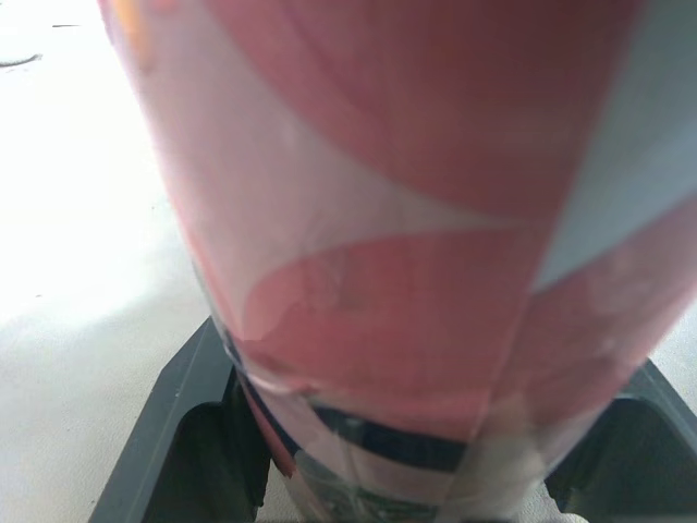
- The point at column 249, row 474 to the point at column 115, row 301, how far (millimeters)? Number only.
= 73
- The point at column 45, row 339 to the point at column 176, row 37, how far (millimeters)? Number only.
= 89
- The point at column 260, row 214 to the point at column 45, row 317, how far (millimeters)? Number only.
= 87
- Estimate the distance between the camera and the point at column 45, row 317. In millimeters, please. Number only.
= 114
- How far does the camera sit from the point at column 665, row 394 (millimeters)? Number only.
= 63
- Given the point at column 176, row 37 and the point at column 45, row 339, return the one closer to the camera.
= point at column 176, row 37
